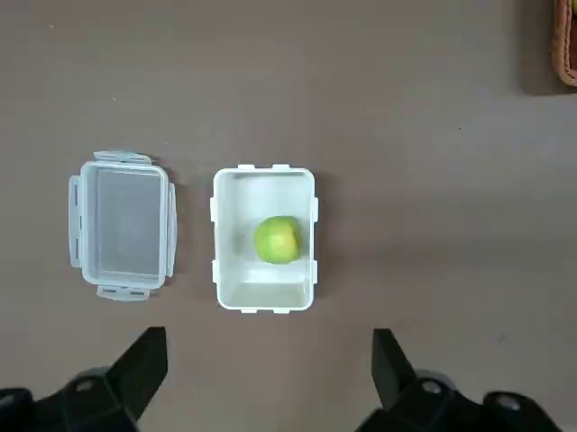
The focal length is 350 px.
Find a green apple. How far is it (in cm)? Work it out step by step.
Position in the image: (277, 242)
Endpoints: (277, 216), (277, 263)
Size in pixels = 263 - 216 = 47 px
Physical size ≈ 7.7 cm
Depth = focal length × physical size / size in pixels = 350 × 7.7 / 47 = 57.3 cm
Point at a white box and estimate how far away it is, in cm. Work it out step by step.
Position in the image: (251, 193)
Endpoints: (215, 238), (313, 238)
Size in pixels = 313 - 215 = 98 px
Physical size ≈ 16.6 cm
Depth = focal length × physical size / size in pixels = 350 × 16.6 / 98 = 59.3 cm
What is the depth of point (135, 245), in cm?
64.2
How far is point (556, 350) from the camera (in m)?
0.648
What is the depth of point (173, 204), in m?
0.616
